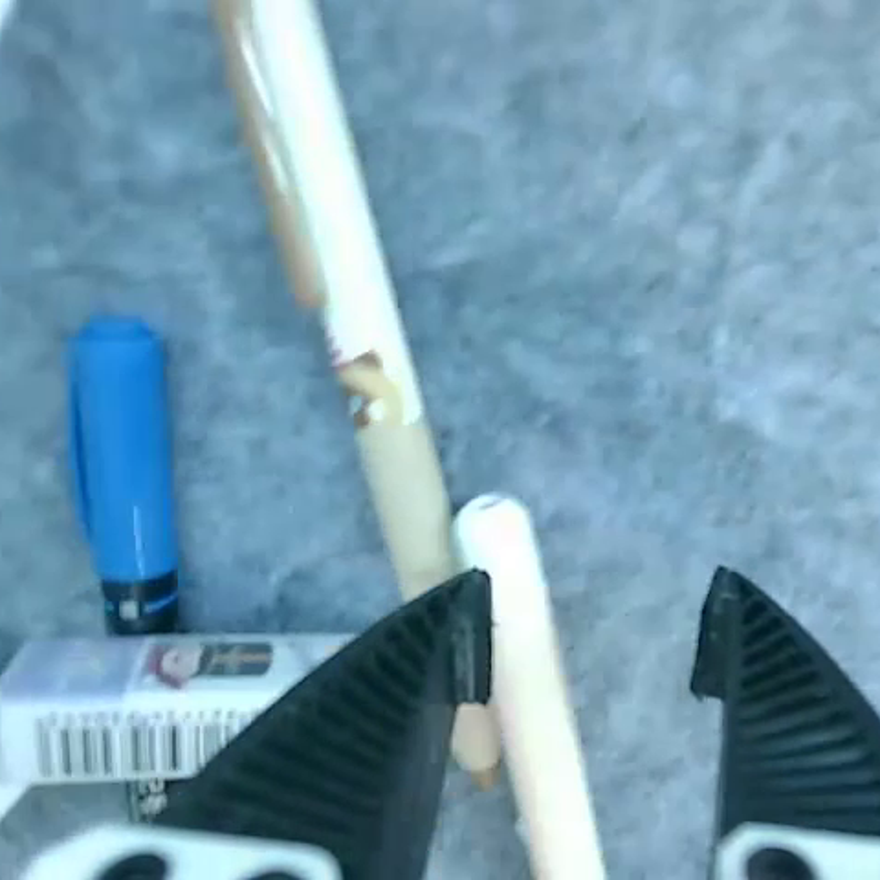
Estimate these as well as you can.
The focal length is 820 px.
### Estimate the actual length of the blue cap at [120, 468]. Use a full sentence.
Measured along its longest side, the blue cap at [120, 468] is about 4.0cm.

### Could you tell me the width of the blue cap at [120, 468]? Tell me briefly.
The blue cap at [120, 468] is approximately 1.5cm in width.

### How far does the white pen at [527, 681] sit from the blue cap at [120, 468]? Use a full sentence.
As the crow flies, the blue cap at [120, 468] to the white pen at [527, 681] is 7.0cm.

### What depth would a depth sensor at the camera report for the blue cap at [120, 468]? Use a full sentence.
From the look of it, the blue cap at [120, 468] is 12.4cm from the camera.

